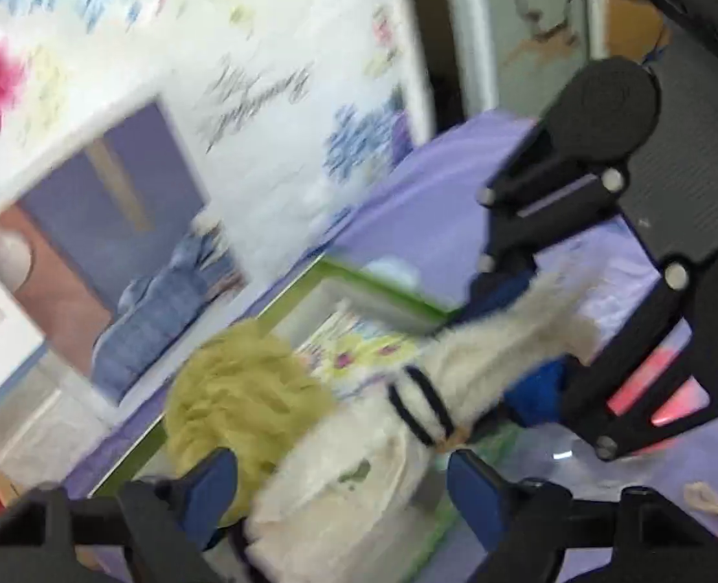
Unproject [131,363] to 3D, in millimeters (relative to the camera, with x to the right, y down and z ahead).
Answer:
(-202, 61, 391)

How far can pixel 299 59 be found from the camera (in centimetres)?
41.8

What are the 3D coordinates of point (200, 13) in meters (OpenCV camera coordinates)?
(-0.122, -0.224, 0.322)

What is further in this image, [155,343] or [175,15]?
[155,343]

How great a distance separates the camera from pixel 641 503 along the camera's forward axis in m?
0.078

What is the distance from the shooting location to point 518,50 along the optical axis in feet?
2.591

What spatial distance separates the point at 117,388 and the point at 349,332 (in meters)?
0.215

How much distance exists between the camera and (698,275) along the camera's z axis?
116mm

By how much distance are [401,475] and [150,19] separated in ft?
1.133

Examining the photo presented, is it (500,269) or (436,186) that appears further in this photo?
(436,186)

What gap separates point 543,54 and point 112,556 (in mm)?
1107

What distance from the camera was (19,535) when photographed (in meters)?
0.062

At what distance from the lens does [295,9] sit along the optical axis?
0.390 m

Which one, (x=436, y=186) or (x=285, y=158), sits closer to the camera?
(x=285, y=158)

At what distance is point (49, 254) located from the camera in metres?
0.291

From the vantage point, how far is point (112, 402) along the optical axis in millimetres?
387

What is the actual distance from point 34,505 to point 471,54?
0.742 m

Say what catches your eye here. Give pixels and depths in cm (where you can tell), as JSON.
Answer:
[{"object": "purple floral cloth", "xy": [462, 201], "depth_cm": 53.2}, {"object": "floral bedding box", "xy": [261, 88], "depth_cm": 39.8}, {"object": "yellow-green puff", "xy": [243, 381], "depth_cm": 28.1}, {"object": "green-rimmed tray", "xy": [377, 283], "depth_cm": 39.4}, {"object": "black band", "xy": [430, 395]}]
